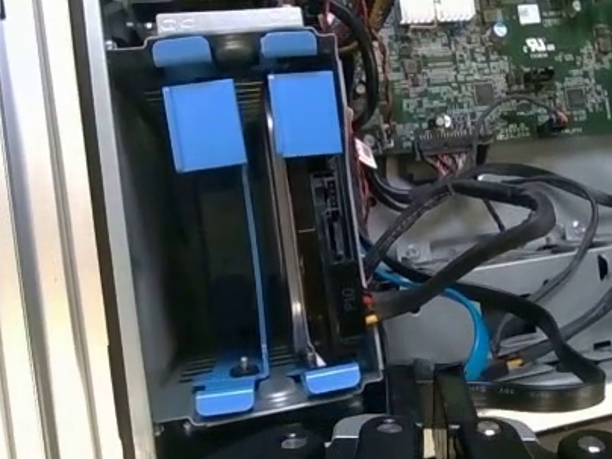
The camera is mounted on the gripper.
Is the surface at (267, 274) more remote from the camera than the surface at (321, 224)? (Y/N)
Answer:
Y
what is distance of the surface at (250, 124) to the camera
[m]
Answer:
Its depth is about 0.195 meters.
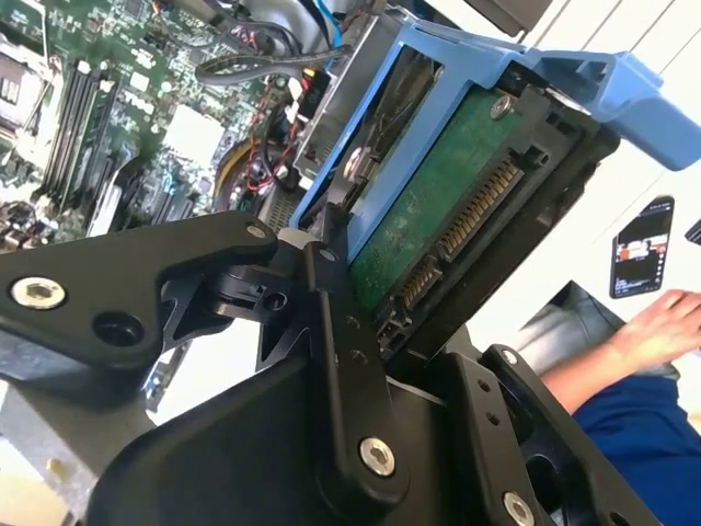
Is the surface at (602, 270) more remote from the camera than the surface at (564, 495)? (Y/N)
Answer:
Y
what is distance of the surface at (503, 252) to the camera
[m]
Answer:
Its depth is about 0.094 meters.
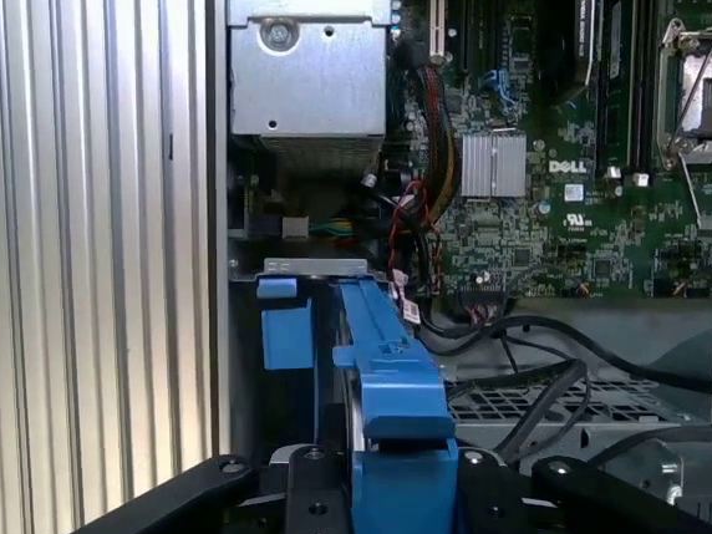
Is the surface at (106, 530) more remote from the camera than the surface at (147, 350)? (Y/N)
Answer:
N
what is distance of the surface at (192, 223) to the camera
[m]
Answer:
Its depth is about 0.355 meters.
